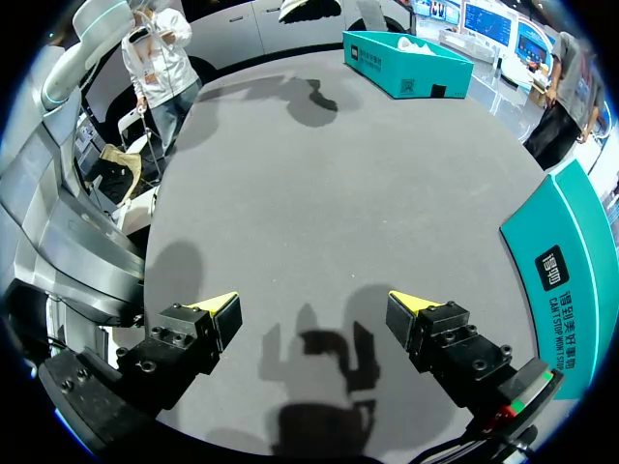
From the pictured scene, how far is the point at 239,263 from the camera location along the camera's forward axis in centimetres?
26.8

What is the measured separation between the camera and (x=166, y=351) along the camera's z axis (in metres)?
0.048

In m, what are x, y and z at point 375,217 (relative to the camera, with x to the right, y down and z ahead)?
(0.086, -0.008, 0.278)

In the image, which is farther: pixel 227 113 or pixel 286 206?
pixel 227 113

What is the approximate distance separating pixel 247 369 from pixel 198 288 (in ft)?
0.441

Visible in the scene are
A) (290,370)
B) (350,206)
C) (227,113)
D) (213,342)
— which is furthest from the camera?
(227,113)

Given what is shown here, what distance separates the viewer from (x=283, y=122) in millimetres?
422

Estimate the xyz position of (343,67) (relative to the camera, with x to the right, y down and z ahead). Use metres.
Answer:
(0.110, -0.572, 0.592)

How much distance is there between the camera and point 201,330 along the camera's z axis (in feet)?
0.219

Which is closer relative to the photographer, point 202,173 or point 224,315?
point 224,315

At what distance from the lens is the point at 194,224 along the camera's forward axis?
312 mm

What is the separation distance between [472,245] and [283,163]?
1.108 ft

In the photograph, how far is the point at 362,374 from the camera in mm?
180

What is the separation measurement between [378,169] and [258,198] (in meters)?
0.201

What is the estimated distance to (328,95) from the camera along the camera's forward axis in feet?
1.544

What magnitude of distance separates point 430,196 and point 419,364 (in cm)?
27.8

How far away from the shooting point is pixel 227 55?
169.5 cm

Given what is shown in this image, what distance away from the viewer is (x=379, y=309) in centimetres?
21.7

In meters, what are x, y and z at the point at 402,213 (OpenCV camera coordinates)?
(0.127, -0.013, 0.275)

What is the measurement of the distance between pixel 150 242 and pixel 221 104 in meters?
0.484

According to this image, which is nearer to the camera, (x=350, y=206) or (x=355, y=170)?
(x=350, y=206)

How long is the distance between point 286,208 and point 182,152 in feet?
1.220

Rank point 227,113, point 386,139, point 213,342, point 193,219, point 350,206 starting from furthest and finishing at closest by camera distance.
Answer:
point 227,113
point 386,139
point 193,219
point 350,206
point 213,342
